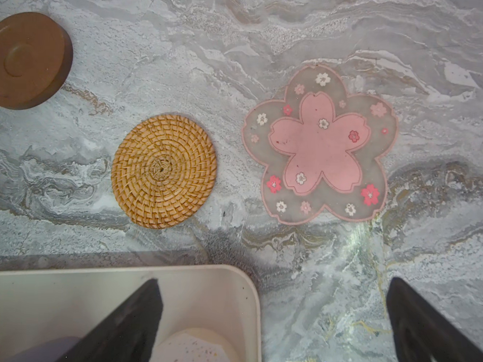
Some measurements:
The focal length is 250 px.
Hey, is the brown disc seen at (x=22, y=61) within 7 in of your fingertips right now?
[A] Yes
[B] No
B
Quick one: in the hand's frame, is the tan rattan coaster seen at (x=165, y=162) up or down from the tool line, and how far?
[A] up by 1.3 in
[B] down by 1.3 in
B
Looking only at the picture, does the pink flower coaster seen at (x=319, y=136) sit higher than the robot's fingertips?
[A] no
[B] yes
B
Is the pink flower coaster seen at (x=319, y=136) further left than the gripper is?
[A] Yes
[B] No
B
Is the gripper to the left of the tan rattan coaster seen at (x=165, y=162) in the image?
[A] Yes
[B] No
B
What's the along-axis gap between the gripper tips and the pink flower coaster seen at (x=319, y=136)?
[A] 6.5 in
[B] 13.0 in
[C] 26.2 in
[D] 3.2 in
A
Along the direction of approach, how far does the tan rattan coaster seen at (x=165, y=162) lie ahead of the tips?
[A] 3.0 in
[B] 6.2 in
B
